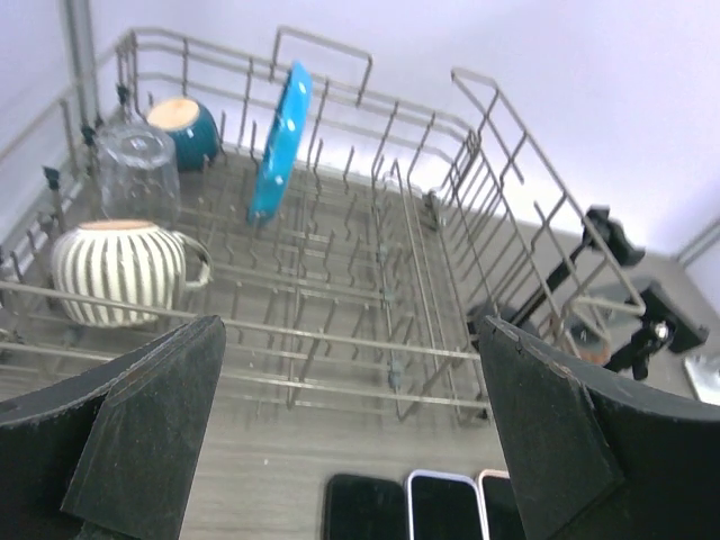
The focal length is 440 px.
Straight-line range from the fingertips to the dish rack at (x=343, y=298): 403 mm.
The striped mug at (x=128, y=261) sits 258 mm from the gripper's fingertips.
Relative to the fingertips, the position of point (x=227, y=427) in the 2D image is lower.
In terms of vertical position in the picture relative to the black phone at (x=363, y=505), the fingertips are further up.
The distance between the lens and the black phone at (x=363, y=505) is 387 mm.
